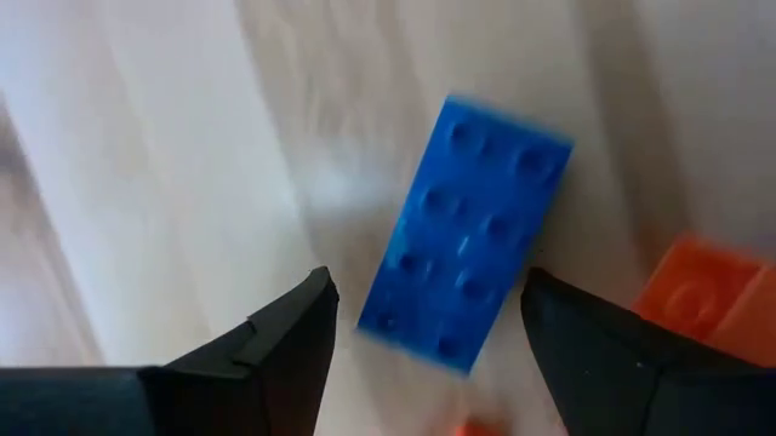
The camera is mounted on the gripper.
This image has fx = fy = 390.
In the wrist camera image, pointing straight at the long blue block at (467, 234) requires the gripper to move up.
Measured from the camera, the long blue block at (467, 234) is 4 in away.
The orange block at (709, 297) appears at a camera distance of 3 in.
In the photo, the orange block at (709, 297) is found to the right of the gripper.
